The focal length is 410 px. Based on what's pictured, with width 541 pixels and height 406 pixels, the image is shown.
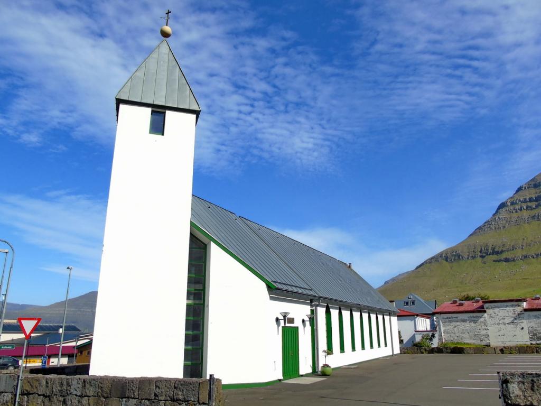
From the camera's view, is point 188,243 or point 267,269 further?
point 267,269

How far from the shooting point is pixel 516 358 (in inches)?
1086

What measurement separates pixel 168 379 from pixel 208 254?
755 cm

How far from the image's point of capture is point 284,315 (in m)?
17.8

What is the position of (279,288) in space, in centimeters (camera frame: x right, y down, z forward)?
(39, 358, 1738)

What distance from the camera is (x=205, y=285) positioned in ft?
53.8

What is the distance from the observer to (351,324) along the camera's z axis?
27.8 metres

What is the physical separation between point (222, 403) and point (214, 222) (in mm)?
11114

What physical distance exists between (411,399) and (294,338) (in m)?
6.96

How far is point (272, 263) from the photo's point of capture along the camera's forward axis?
20984 mm

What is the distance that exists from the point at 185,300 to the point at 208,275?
2.13 metres

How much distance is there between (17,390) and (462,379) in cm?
1641

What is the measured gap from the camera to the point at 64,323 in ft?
129

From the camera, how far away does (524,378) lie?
8.26 meters

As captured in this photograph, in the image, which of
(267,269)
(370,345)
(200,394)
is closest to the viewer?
(200,394)

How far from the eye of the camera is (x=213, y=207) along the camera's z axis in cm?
2252

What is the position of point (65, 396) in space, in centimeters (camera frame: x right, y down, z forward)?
(-508, 480, 1027)

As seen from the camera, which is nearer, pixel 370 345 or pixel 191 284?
pixel 191 284

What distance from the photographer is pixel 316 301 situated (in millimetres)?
21750

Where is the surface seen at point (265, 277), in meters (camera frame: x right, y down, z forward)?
(-0.20, 3.05, 16.91)

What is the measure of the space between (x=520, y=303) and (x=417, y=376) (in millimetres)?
23607

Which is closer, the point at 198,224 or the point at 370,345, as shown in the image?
the point at 198,224

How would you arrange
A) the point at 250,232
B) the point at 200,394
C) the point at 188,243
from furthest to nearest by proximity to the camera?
the point at 250,232 → the point at 188,243 → the point at 200,394
